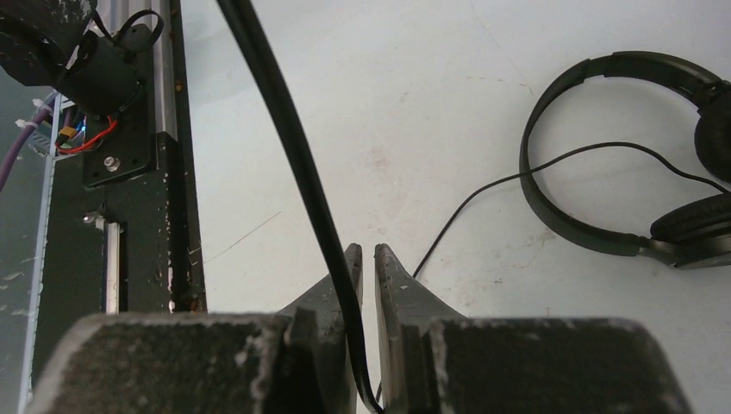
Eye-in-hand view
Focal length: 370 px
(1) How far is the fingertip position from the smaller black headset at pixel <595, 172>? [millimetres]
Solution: 226
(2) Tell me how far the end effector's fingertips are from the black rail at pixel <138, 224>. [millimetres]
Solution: 273
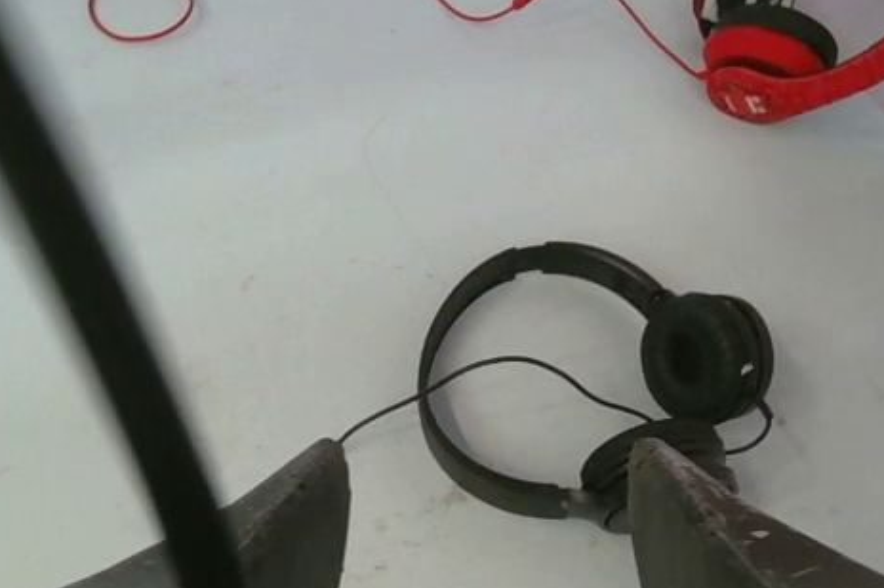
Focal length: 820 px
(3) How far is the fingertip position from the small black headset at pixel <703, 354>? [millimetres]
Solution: 281
